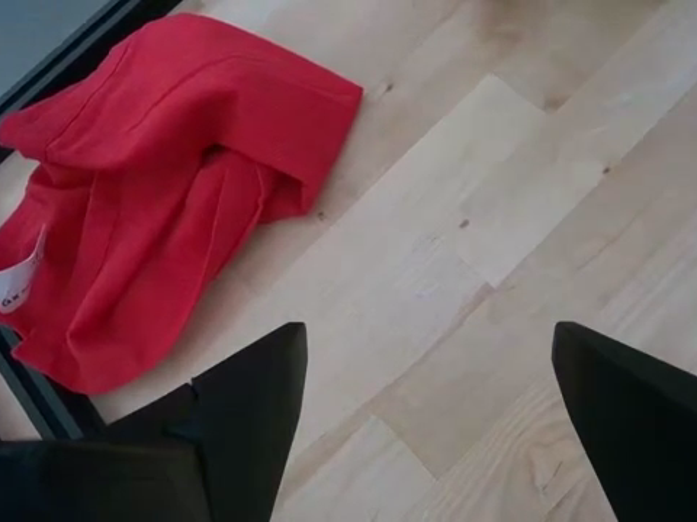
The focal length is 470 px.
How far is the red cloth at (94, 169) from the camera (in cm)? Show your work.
Real size ≈ 14.0 cm
Endpoints: (3, 118), (237, 250)
Size in pixels = sqrt((237 - 3)^2 + (250 - 118)^2) = 269 px
Depth = focal length * real size / size in pixels = 470 * 14.0 / 269 = 24.5 cm
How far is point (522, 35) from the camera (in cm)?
28.9
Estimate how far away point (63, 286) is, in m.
0.28
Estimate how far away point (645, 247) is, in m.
0.25
